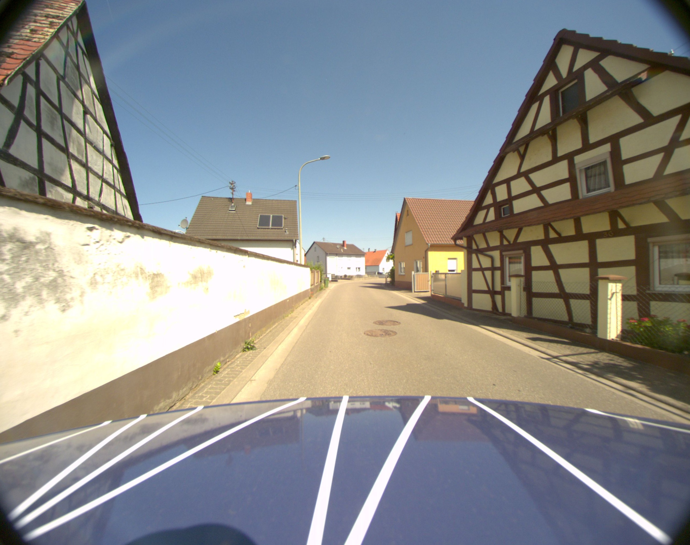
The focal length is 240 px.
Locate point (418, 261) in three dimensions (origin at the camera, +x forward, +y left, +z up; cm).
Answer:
(1989, -589, 109)

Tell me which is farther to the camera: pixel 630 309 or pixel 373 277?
pixel 373 277

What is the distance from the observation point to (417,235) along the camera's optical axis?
19863mm

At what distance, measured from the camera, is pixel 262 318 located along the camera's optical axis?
18.8 ft

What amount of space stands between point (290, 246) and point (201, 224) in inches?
328

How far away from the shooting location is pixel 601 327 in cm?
446

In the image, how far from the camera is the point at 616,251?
5355 mm

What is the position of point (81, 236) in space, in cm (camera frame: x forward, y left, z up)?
(173, 189, 28)

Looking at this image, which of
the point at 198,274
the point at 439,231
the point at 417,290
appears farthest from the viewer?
the point at 439,231

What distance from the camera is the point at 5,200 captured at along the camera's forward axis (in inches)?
170

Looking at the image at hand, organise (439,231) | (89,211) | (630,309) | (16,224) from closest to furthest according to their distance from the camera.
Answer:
1. (16,224)
2. (630,309)
3. (89,211)
4. (439,231)

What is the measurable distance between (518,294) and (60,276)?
843 cm

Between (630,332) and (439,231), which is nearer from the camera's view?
(630,332)

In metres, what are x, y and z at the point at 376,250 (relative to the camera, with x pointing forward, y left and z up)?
(78.29, -9.85, 7.83)

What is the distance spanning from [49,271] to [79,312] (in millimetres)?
332

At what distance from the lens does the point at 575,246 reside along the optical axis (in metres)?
6.05

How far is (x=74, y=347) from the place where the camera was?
1709 millimetres

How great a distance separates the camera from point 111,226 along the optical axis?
337 inches

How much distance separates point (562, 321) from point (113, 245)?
8893 mm

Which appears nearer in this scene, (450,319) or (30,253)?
(30,253)

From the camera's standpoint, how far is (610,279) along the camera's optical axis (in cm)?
546

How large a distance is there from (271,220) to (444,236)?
1550cm

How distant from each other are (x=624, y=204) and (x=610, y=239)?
0.79 m
